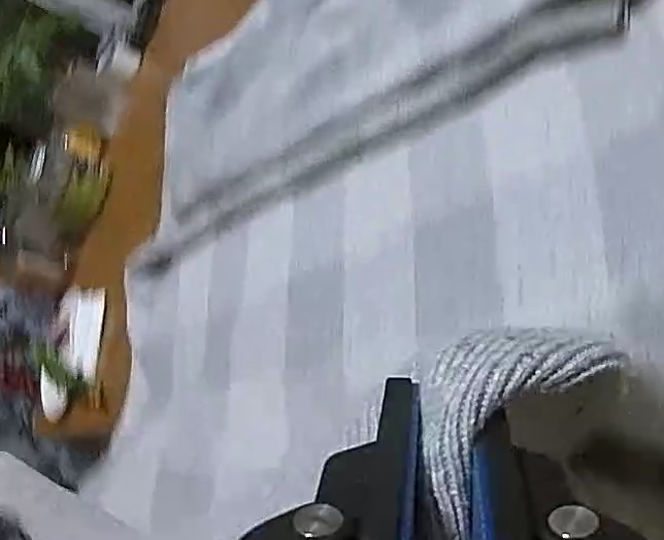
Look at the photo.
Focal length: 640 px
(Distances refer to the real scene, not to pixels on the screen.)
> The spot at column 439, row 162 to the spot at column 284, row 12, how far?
24.5 centimeters
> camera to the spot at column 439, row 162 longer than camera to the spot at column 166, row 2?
Nope
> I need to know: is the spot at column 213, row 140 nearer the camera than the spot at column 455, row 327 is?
Nope
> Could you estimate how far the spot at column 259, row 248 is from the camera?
46.4 centimeters
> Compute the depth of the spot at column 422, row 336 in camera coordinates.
31.2 centimeters
